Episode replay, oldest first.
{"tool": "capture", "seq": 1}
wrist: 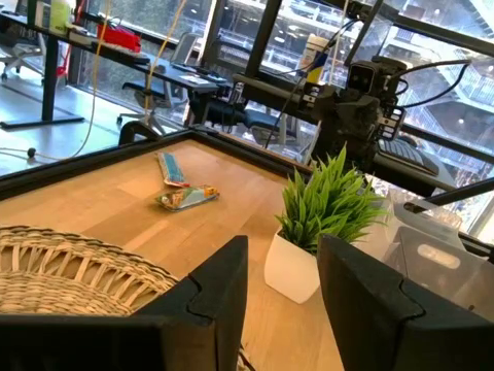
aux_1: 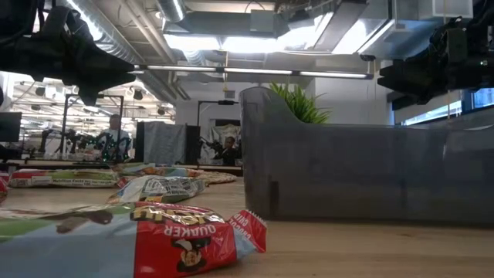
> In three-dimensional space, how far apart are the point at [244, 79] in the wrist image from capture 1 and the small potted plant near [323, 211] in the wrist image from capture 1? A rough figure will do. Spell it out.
Three feet
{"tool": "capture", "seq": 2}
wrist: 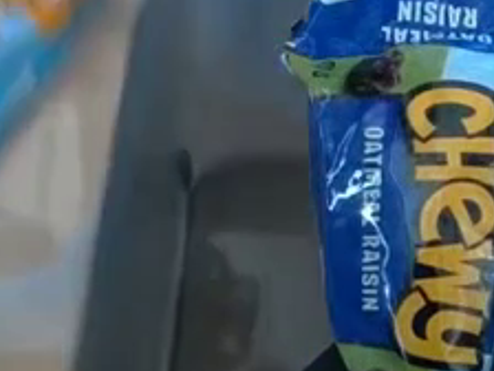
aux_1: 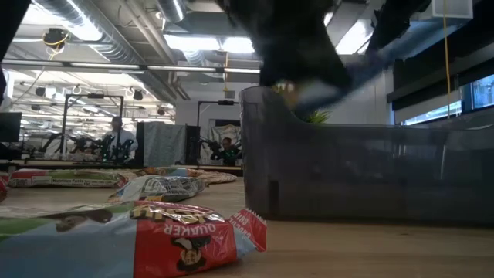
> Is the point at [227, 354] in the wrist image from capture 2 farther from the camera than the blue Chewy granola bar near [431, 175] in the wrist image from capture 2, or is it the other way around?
The point at [227, 354] in the wrist image from capture 2
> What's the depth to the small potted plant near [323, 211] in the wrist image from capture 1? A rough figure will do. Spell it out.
One foot
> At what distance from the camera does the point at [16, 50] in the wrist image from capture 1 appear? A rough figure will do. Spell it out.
Eleven feet
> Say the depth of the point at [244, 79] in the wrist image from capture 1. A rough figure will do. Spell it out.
Four feet
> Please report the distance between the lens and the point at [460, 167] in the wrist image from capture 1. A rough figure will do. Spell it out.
Eleven feet
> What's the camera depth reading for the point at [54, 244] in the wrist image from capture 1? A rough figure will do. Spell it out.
One foot
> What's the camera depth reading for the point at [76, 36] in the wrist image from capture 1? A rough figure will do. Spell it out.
Seven feet
